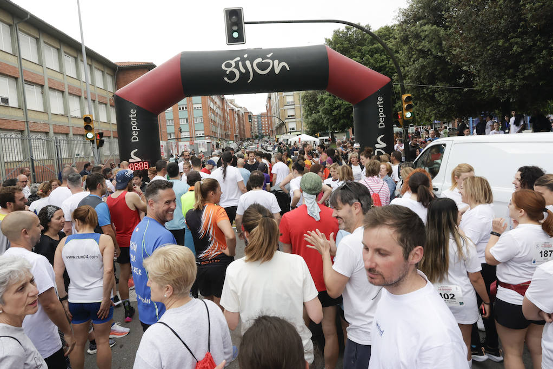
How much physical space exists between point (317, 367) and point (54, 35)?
30820mm

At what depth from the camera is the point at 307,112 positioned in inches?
1663

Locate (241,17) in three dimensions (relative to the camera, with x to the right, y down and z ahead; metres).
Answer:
(-0.97, -4.67, 9.87)

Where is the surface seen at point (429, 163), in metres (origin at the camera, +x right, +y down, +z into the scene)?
(2.98, -0.42, 7.23)

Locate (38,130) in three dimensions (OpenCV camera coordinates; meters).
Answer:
(-15.79, -3.59, 23.45)

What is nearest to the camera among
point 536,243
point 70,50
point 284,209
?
point 536,243

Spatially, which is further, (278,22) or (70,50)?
(70,50)

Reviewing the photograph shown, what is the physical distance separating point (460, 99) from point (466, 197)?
54.2 ft

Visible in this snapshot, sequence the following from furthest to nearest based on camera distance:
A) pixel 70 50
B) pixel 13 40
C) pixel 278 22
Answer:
pixel 70 50
pixel 13 40
pixel 278 22

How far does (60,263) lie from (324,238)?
2.50 m

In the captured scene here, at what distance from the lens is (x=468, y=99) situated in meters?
17.9

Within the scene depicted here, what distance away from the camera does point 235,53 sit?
34.6ft

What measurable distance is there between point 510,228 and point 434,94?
16.2 meters

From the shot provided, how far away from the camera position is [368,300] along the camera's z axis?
109 inches

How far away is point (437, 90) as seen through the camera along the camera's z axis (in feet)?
61.2

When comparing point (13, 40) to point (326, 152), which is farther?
point (13, 40)

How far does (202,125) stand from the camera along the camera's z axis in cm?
7046

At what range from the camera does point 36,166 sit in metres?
14.8

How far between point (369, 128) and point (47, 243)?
31.3 ft

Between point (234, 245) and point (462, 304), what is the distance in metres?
2.23

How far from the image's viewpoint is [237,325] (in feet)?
8.50

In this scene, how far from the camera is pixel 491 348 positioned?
12.5 ft
